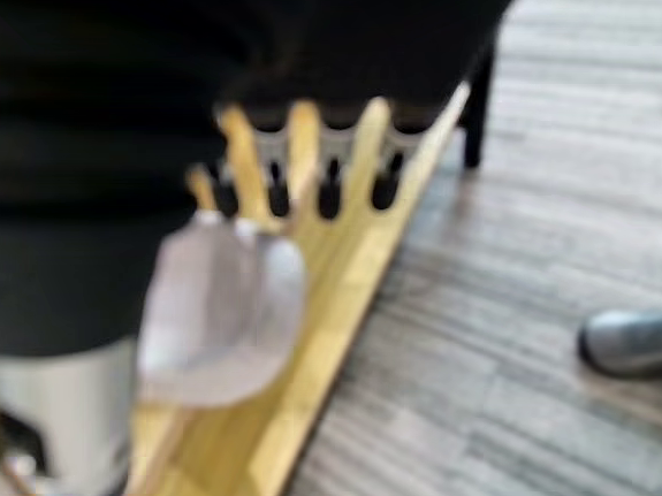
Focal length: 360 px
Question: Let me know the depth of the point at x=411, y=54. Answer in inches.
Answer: around 3.0 in

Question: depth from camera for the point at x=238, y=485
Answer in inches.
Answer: around 12.3 in

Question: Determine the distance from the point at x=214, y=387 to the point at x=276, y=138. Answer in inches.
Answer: around 4.3 in

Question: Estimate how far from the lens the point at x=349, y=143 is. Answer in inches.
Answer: around 5.2 in

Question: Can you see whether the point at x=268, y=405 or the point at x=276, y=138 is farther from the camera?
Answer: the point at x=268, y=405

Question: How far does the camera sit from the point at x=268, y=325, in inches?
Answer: around 6.3 in

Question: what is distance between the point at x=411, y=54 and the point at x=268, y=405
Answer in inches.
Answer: around 12.9 in

